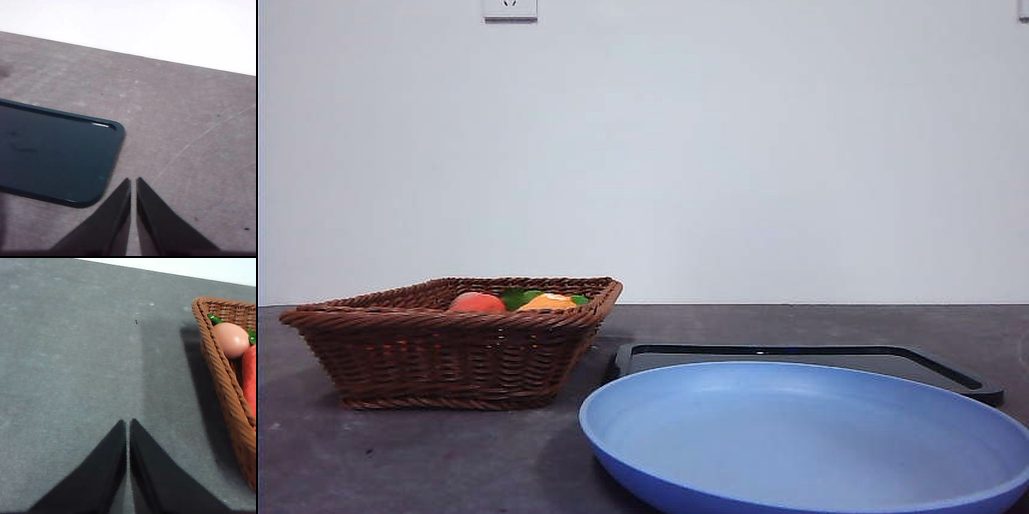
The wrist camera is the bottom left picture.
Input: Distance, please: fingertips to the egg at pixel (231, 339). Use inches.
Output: About 11.3 inches straight-line.
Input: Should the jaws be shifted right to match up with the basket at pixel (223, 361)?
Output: yes
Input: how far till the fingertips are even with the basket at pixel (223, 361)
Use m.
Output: 0.163 meters in the pointing direction.
